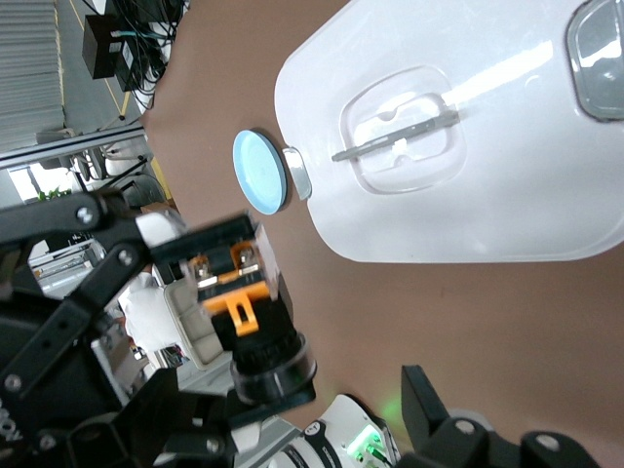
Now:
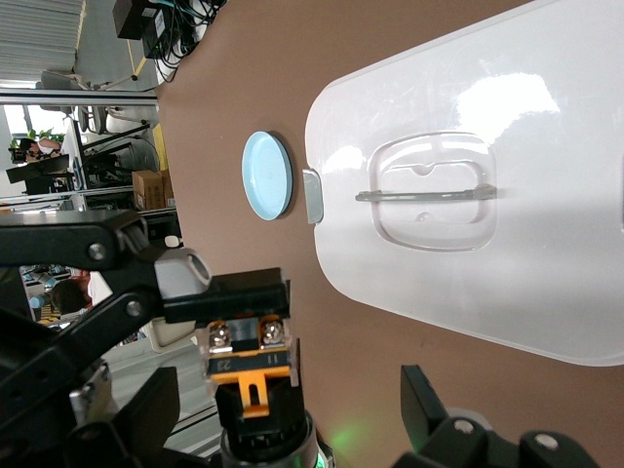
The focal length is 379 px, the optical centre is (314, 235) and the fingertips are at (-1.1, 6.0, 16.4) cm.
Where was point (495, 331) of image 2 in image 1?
[496, 250]
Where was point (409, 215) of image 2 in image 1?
[387, 163]
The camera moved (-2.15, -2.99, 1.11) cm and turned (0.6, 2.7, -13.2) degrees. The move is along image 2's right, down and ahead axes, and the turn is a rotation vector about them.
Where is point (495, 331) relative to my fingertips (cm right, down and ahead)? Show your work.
In image 1: (496, 250)
Lens distortion: small
Without the rotation = (496, 250) rotated by (-0.6, -2.7, 13.2) degrees = (466, 292)
Disparity in y = 292 − 331 = -39 px
Pixels from centre = 292 − 235 = 57 px
Depth = (focal length × move down − pixels from centre × move ahead) ÷ disparity = (379 × (-2.99) − 57 × 1.11) ÷ (-39) = (-1133.21 − 63.27) ÷ (-39) = -1196.48 ÷ (-39) = 30.7 cm
Right of the camera ≈ 14.9 cm
Down from the camera ≈ 7.9 cm
From the fingertips = (right, down, depth) − fingertips = (14.9, 7.9, 30.7) − (-1.1, 6.0, 16.4) = (16.0, 1.9, 14.3) cm
If I closed now, would that point be between the fingertips? no
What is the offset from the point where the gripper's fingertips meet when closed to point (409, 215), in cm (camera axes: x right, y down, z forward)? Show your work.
In image 1: (387, 163)
Lens distortion: small
Without the rotation = (387, 163) rotated by (-0.6, -2.7, 13.2) degrees = (383, 184)
Disparity in y = 184 − 215 = -31 px
Pixels from centre = 184 − 235 = -51 px
Depth = (focal length × move down − pixels from centre × move ahead) ÷ disparity = (379 × (-2.99) − (-51) × 1.11) ÷ (-31) = (-1133.21 − (-56.61)) ÷ (-31) = -1076.6 ÷ (-31) = 34.7 cm
Right of the camera = (x − centre x) × depth ÷ focal length = (409 − 314) × 34.7 ÷ 379 = 8.7 cm
Down from the camera = (y − centre y) × depth ÷ focal length = (215 − 235) × 34.7 ÷ 379 = -1.8 cm
From the fingertips = (right, down, depth) − fingertips = (8.7, -1.8, 34.7) − (-1.1, 6.0, 16.4) = (9.8, -7.8, 18.3) cm
If I closed now, would that point be between the fingertips? no
